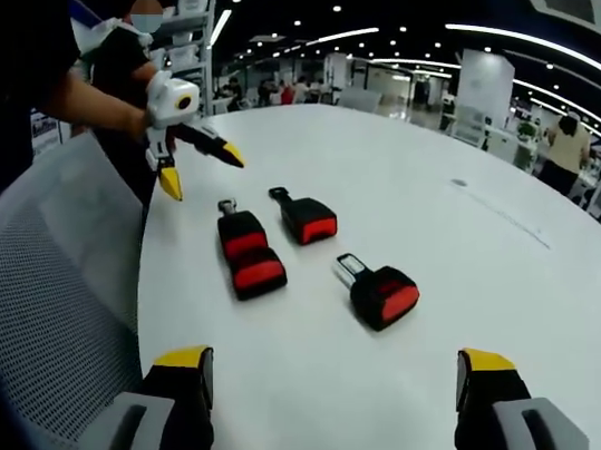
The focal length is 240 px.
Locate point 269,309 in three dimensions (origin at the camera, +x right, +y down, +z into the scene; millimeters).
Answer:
(-30, 77, 208)

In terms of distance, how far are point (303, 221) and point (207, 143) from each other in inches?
8.21

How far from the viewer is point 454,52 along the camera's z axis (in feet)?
11.799

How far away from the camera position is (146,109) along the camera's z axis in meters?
0.280

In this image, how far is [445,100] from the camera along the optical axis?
13.675ft

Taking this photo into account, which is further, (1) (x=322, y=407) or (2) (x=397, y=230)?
(2) (x=397, y=230)

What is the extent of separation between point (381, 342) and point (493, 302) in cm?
14.8

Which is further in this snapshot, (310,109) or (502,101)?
(502,101)

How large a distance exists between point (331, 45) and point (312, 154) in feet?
21.391

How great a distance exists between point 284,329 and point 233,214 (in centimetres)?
16.3

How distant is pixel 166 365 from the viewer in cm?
8.5

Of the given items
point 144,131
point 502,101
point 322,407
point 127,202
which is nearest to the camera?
point 322,407

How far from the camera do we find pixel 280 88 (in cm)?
535.7

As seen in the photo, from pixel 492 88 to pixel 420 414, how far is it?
216.36 inches

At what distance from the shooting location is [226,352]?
0.170 m

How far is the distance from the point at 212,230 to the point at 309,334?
20.4 centimetres

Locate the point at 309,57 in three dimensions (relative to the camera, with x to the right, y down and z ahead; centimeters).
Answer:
(10.4, -461.0, 530.9)

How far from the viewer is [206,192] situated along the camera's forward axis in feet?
1.372

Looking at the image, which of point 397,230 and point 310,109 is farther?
point 310,109

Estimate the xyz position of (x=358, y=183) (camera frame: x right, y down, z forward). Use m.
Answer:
(0.108, -0.080, 0.432)

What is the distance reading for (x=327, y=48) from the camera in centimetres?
511.3

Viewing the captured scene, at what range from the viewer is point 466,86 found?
3.444 metres

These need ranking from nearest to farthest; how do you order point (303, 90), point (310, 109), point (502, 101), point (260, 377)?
1. point (260, 377)
2. point (310, 109)
3. point (502, 101)
4. point (303, 90)
